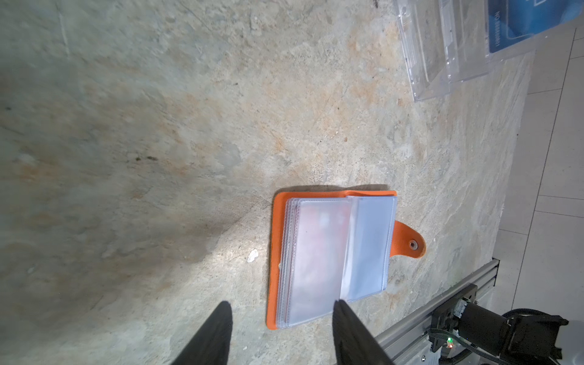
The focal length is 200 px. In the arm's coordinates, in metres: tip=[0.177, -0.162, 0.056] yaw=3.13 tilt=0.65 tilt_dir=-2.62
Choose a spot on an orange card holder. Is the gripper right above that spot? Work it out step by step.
Orange card holder: at (315, 252)
Spot straight below the gripper: (236, 265)
Error right in the image ≈ 0.058 m
Error up in the image ≈ 0.000 m
Image right, in the arm's axes = (cos(yaw), sin(yaw)) = (cos(3.13), sin(3.13)) = (-1.000, 0.012)
Image up, in the arm's axes = (-sin(yaw), cos(yaw)) = (-0.012, -1.000)
Move = error right × image right + error up × image up = 0.058 × (-1.000, 0.012) + 0.000 × (-0.012, -1.000) = (-0.058, 0.001) m
Goal = tip + move = (0.177, -0.162) + (-0.058, 0.001) = (0.119, -0.161) m
Length of the move = √((-0.058)² + 0.001²) = 0.058 m
Lined up (within 0.02 m)? 0.058 ≥ 0.02, so no
